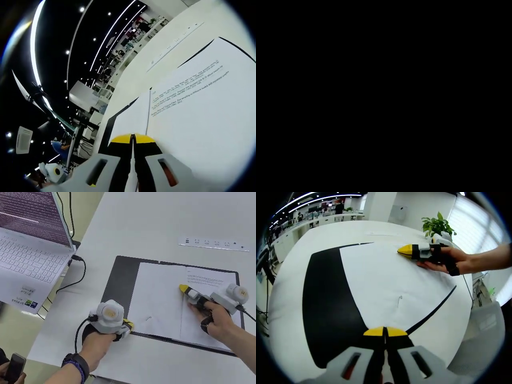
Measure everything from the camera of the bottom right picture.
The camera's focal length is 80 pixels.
[INFO] the potted plant at pixel x=438, y=226 depth (from camera) (m): 0.53
[INFO] depth of pixel x=335, y=310 (m): 0.12
[INFO] pixel x=393, y=232 camera depth (m): 0.50
